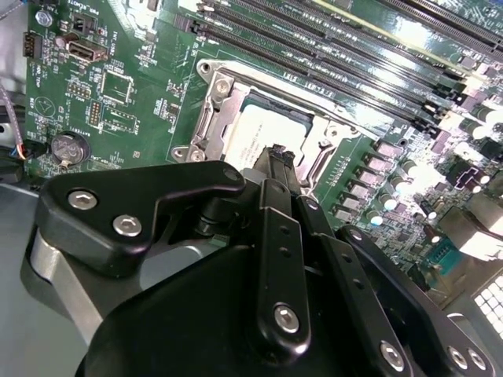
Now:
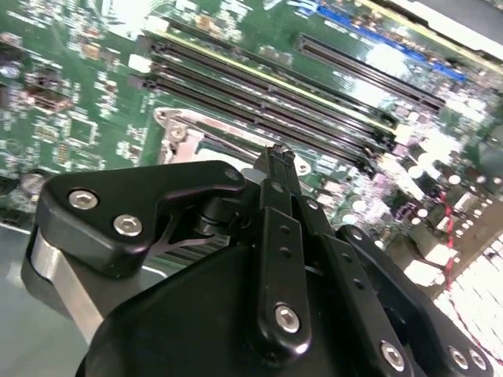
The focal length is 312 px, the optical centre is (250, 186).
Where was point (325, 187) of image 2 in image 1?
[379, 150]
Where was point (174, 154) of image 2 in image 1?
[217, 112]
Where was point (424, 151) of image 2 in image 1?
[491, 109]
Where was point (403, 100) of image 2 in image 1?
[471, 50]
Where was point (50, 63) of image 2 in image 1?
[87, 8]
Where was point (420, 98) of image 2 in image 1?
[495, 43]
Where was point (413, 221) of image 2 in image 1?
[474, 190]
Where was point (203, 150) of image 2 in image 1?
[249, 107]
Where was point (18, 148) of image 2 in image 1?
[49, 107]
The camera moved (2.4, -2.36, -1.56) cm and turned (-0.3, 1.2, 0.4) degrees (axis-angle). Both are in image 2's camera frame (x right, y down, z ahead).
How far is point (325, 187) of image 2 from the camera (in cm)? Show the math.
In image 1: (379, 150)
Lens distortion: small
Corrected for the turn = (379, 150) rotated by (0.3, -1.2, -0.4) degrees = (371, 148)
Disparity in x = 371 − 325 = 46 px
Pixels from centre = 371 − 250 = 121 px
Depth = (focal length × move right − pixels from centre × move ahead) ÷ disparity = (312 × 2.4 − 121 × (-1.56)) ÷ 46 = (748.8 − (-188.76)) ÷ 46 = 937.56 ÷ 46 = 20.4 cm
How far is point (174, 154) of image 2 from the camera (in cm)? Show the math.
In image 1: (217, 112)
Lens distortion: small
Corrected for the turn = (217, 112) rotated by (0.3, -1.2, -0.4) degrees = (210, 110)
Disparity in y = 110 − 154 = -44 px
Pixels from centre = 110 − 186 = -76 px
Depth = (focal length × move down − pixels from centre × move ahead) ÷ disparity = (312 × (-2.36) − (-76) × (-1.56)) ÷ (-44) = (-736.32 − 118.56) ÷ (-44) = -854.88 ÷ (-44) = 19.4 cm
